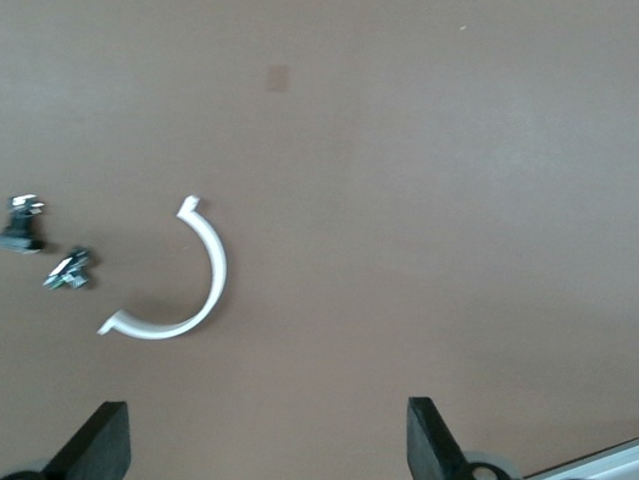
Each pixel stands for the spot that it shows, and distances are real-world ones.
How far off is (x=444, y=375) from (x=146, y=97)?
0.481m

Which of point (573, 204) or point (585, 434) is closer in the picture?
point (573, 204)

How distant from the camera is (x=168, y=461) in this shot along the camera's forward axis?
58.7cm

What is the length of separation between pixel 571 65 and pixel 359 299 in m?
0.357

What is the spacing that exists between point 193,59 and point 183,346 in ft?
1.106

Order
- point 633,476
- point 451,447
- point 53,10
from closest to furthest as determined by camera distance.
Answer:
point 451,447, point 53,10, point 633,476

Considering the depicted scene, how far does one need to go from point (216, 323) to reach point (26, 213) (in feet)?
0.837

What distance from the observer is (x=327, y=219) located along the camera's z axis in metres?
0.552

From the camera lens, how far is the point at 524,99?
53.9 centimetres

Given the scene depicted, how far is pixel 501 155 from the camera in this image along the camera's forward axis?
21.52 inches

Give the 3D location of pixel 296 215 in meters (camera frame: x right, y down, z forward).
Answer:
(-0.027, -0.028, 0.551)

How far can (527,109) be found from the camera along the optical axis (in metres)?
0.540

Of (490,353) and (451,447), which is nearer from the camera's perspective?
(451,447)

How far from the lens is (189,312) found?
56.3cm

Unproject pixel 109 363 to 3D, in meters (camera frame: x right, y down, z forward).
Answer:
(-0.258, 0.151, 0.570)

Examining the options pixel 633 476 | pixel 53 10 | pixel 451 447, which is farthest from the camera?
pixel 633 476

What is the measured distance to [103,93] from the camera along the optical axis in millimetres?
528

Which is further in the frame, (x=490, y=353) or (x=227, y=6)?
(x=490, y=353)

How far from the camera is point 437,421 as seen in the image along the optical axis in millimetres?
133

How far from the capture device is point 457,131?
542 millimetres

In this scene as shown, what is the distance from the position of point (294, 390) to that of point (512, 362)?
266 mm

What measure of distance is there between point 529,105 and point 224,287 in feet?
1.340

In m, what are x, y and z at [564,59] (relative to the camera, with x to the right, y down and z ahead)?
(0.274, -0.202, 0.534)
